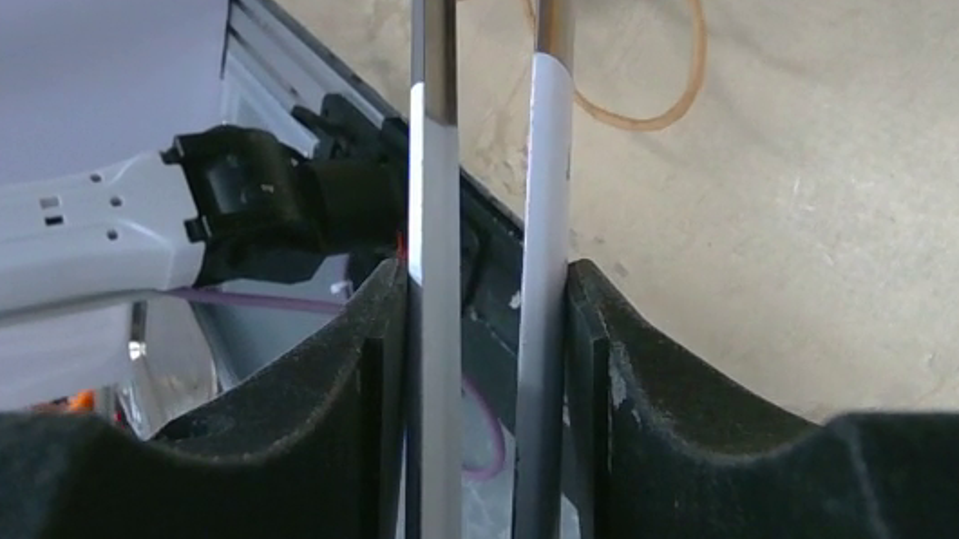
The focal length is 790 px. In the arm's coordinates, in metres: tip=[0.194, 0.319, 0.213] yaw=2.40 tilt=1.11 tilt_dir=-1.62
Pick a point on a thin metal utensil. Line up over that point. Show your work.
Thin metal utensil: at (433, 304)
Going straight down, the gripper lands at: (940, 187)
Error right in the picture ≈ 0.012 m (measured parallel to the ground, though from here the point appears left of the landing spot)
Error up in the picture ≈ 0.000 m
Picture right, in the arm's axes = (cos(yaw), sin(yaw)) = (cos(2.40), sin(2.40)) = (-0.737, 0.675)
Picture up, in the arm's axes = (-sin(yaw), cos(yaw)) = (-0.675, -0.737)
Move = error right × picture right + error up × picture up = 0.012 × (-0.737, 0.675) + 0.000 × (-0.675, -0.737) = (-0.009, 0.008) m
New position = tip + move = (0.194, 0.319) + (-0.009, 0.008) = (0.185, 0.327) m
Distance to move = √((-0.009)² + 0.008²) = 0.012 m
Lined up already (within 0.02 m)? 0.012 < 0.02, so yes
